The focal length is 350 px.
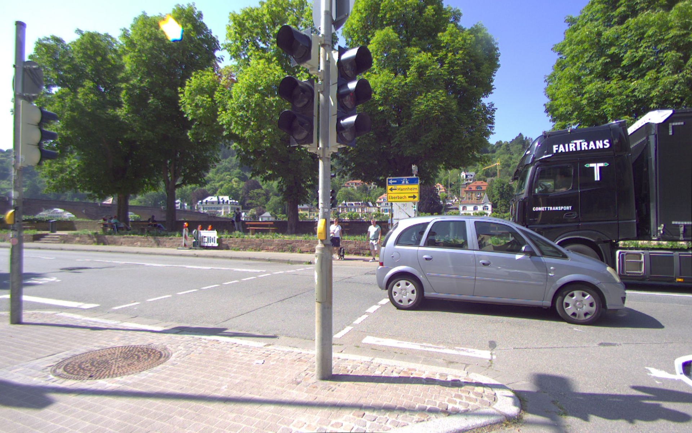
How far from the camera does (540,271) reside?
5475 millimetres

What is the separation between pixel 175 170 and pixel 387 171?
17.6 metres

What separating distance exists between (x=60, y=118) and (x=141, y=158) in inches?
242

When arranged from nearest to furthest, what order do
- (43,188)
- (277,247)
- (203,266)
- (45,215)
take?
(203,266)
(277,247)
(43,188)
(45,215)

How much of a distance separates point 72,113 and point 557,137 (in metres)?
27.6

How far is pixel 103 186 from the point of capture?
28.5 meters

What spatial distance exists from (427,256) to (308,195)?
20134 millimetres

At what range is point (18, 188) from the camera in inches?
200

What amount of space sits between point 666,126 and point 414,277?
737 centimetres

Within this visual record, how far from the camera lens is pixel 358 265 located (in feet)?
21.1

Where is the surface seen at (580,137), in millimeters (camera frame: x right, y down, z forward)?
(5804, -1959, 8868)

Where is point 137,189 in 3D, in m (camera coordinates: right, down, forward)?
(-20.75, -2.75, 34.80)

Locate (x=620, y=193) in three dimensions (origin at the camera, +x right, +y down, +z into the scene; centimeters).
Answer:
(653, -59, 853)

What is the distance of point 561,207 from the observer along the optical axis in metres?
8.81

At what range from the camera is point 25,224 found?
109ft

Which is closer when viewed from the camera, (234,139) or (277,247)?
(277,247)

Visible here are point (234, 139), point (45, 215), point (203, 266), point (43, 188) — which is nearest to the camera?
point (203, 266)

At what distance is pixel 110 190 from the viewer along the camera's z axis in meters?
29.2

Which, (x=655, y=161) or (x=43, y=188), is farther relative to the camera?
(x=43, y=188)

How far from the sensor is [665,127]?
7.94 m

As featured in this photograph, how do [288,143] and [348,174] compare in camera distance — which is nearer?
[288,143]

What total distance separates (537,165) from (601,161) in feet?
4.62

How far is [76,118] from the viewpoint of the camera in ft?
76.3
